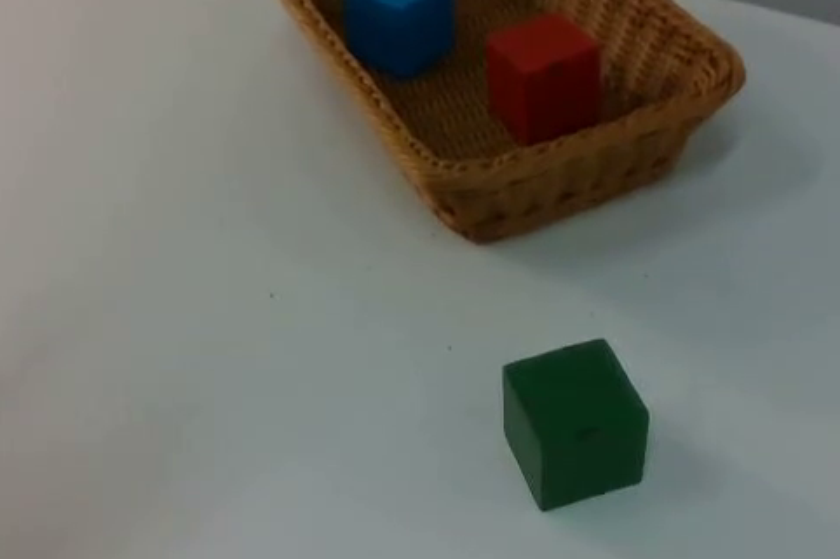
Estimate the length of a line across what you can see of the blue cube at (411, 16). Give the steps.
Real size ~ 6.8 cm
Edge pixels: (345, 16), (453, 16)
Apparent size = 453 - 345 = 108 px
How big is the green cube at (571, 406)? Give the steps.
Real size ~ 6.6 cm
Edge pixels: (555, 350), (597, 493)
Apparent size = sqrt((597 - 555)**2 + (493 - 350)**2) = 149 px
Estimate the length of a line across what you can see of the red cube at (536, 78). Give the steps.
Real size ~ 6.7 cm
Edge pixels: (487, 83), (599, 73)
Apparent size = sqrt((599 - 487)**2 + (83 - 73)**2) = 112 px
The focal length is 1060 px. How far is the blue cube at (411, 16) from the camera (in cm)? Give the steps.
Depth = focal length * real size / apparent size = 1060 * 6.8 / 108 = 66.7 cm
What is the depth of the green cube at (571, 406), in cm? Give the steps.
Depth = focal length * real size / apparent size = 1060 * 6.6 / 149 = 47.0 cm
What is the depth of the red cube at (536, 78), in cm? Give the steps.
Depth = focal length * real size / apparent size = 1060 * 6.7 / 112 = 63.4 cm
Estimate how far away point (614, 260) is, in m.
0.575
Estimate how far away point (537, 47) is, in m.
0.600
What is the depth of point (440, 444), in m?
0.498
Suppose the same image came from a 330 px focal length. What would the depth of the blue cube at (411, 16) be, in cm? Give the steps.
Depth = focal length * real size / apparent size = 330 * 6.8 / 108 = 20.8 cm
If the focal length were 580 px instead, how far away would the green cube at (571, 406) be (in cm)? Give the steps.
Depth = focal length * real size / apparent size = 580 * 6.6 / 149 = 25.7 cm
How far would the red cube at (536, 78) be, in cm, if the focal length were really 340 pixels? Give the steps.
Depth = focal length * real size / apparent size = 340 * 6.7 / 112 = 20.3 cm
